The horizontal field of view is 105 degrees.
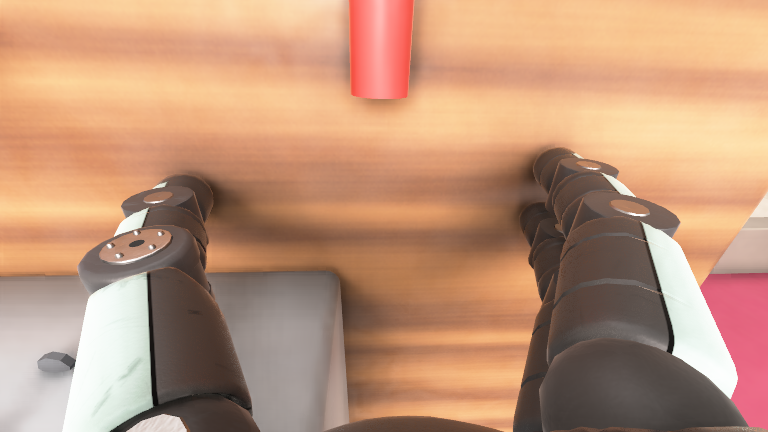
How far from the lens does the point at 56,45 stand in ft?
0.393

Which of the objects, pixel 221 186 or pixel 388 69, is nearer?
pixel 388 69

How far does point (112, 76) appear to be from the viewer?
12.6 centimetres

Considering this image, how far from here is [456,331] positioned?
21.7cm

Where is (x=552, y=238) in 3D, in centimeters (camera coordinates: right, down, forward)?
(7.4, 1.0, 13.0)

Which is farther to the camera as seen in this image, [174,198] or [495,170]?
[495,170]

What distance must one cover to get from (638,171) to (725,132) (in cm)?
4.3

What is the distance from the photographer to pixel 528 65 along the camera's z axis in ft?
0.435

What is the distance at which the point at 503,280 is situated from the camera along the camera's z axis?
0.640 ft

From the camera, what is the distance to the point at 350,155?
0.148 metres

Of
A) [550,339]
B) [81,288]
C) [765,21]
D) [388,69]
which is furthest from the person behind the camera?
[81,288]

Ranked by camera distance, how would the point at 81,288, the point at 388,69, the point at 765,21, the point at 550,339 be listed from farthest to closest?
the point at 81,288 → the point at 765,21 → the point at 388,69 → the point at 550,339

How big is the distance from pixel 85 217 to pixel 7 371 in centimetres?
7.2

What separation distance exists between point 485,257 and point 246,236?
14.3cm

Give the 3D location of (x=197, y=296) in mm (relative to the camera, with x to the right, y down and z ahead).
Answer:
(-47, 20, 75)

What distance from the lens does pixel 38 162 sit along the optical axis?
142 millimetres

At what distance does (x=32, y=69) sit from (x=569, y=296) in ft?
0.687

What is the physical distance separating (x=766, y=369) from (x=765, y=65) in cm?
59.5

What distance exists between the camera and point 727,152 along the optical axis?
0.521 ft

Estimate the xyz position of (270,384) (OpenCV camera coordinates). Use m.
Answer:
(-0.045, 0.067, 0.118)

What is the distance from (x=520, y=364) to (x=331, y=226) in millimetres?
195

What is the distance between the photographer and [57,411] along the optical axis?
10.8 centimetres
